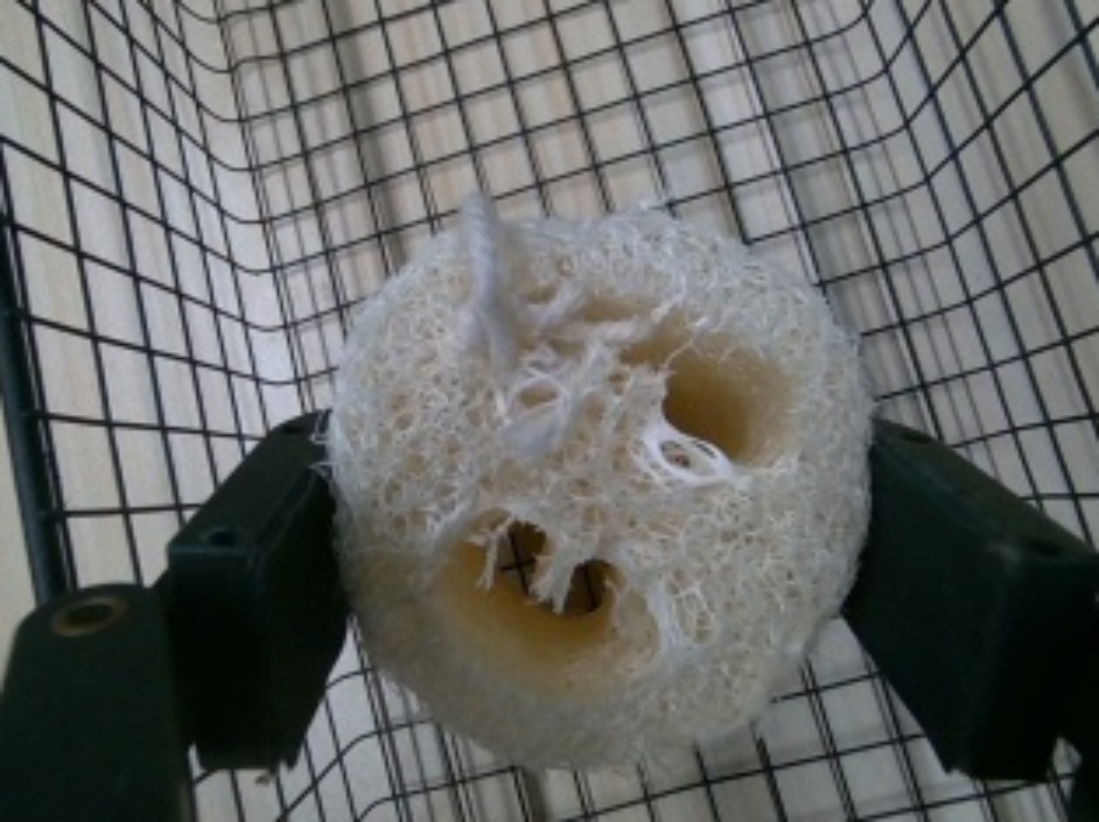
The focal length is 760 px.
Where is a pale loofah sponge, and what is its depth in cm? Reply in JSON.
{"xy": [596, 428], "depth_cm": 7.6}
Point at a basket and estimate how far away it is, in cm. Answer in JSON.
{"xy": [890, 155], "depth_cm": 16.1}
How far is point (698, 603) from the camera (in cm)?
7.6
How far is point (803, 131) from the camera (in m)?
0.164
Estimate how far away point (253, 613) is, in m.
0.067
